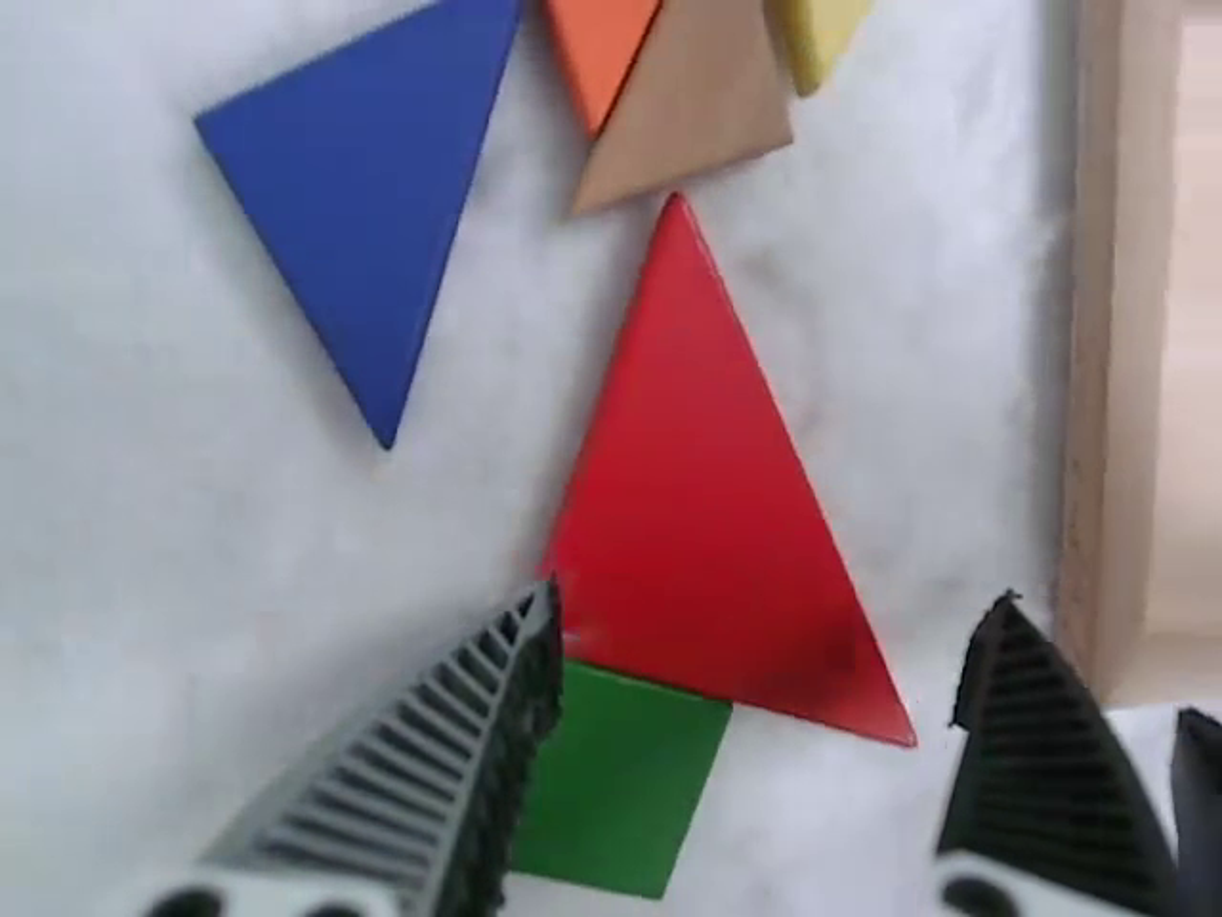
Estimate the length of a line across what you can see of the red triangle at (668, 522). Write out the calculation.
True size: about 4.1 cm
Edge pixels: (556, 571), (800, 467)
Size in pixels = sqrt((800 - 556)^2 + (571 - 467)^2) = 265 px
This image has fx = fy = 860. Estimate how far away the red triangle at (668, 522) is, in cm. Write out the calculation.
Distance from the camera = focal length * true size / size in pixels = 860 * 4.1 / 265 = 13.3 cm
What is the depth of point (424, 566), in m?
0.13
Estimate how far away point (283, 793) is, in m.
0.09
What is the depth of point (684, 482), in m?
0.13
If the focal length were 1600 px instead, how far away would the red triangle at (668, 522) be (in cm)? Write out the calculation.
Distance from the camera = focal length * true size / size in pixels = 1600 * 4.1 / 265 = 24.8 cm
